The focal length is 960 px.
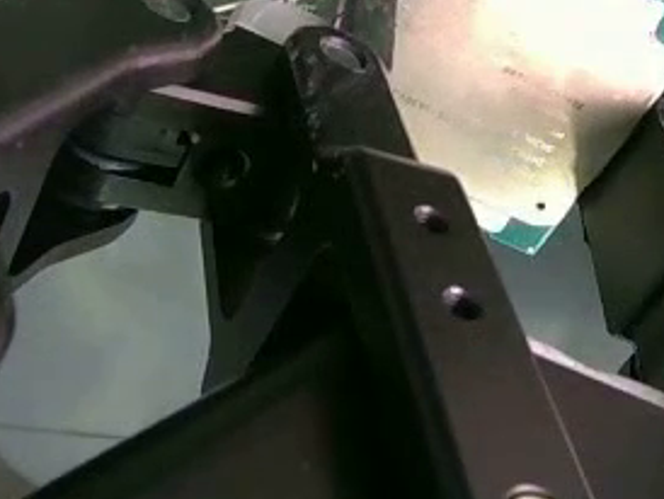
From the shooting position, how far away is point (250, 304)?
107 mm

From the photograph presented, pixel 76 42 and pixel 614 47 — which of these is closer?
pixel 76 42

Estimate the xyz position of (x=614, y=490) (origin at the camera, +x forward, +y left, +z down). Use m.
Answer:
(0.081, -0.024, 0.020)

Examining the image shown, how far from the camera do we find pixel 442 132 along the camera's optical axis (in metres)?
0.144

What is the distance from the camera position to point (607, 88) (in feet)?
0.448

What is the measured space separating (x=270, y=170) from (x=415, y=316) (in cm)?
4.0

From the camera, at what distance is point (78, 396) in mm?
236

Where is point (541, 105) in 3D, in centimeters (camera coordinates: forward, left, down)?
(13.9, -3.1, -2.1)

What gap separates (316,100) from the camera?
0.108 m

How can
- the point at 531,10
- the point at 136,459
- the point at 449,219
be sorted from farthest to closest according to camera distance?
1. the point at 531,10
2. the point at 449,219
3. the point at 136,459

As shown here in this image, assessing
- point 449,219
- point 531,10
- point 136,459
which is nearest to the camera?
point 136,459

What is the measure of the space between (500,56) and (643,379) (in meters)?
0.049

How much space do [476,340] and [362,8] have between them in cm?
6.8

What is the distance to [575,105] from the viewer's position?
13.9 cm

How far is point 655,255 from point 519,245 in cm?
3.1

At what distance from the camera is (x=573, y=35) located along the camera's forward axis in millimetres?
132

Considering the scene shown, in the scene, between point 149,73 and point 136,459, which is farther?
point 149,73

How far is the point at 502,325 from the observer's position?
0.265ft

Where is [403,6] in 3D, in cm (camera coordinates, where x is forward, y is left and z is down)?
(13.2, -1.0, -3.4)

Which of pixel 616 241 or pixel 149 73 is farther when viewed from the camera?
pixel 616 241

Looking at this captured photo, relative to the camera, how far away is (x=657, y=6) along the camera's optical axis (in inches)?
5.14

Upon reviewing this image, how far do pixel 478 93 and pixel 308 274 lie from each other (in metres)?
0.056

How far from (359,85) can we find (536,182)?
0.048 meters
